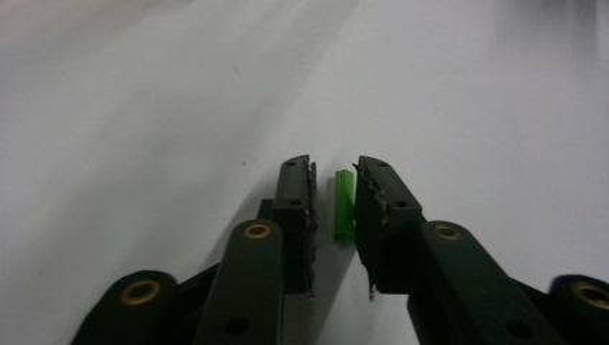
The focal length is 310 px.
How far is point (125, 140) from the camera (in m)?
0.110
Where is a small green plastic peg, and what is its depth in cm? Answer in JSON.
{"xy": [345, 206], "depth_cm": 9.5}
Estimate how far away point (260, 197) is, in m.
0.111
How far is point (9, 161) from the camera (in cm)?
10.0
